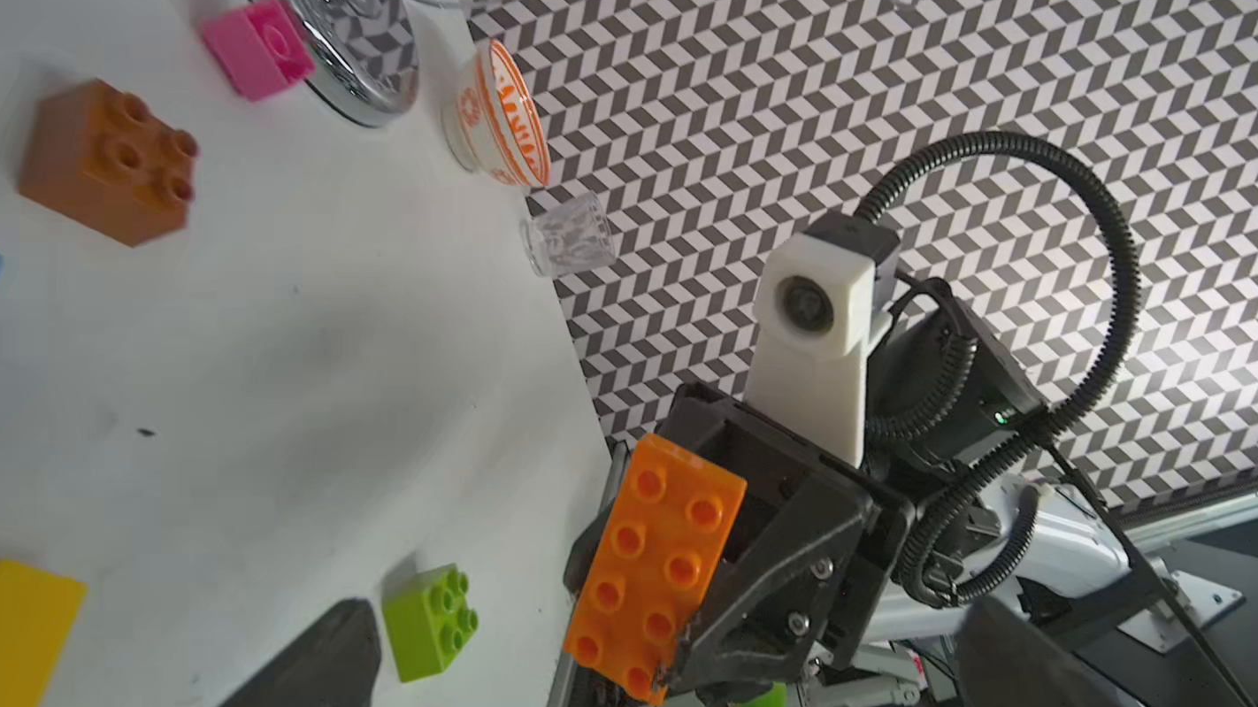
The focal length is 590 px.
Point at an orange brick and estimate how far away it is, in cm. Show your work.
Location: (677, 503)
Opposite edges: (599, 548), (706, 590)
Apparent size = sqrt((706 - 599)**2 + (590 - 548)**2) = 115 px
True size ~ 2.9 cm
Distance from the camera = focal length * true size / apparent size = 590 * 2.9 / 115 = 14.9 cm
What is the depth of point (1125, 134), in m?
0.650
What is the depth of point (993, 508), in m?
0.334
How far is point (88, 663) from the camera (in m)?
0.145
